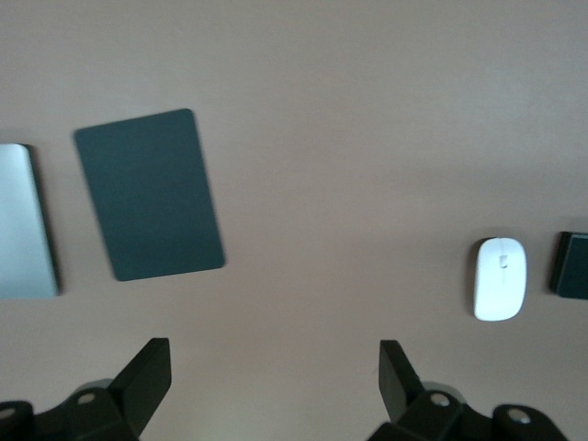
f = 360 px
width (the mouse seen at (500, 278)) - 6.1 centimeters
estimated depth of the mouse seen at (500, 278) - 43.7 centimeters
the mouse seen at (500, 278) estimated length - 10.9 centimeters
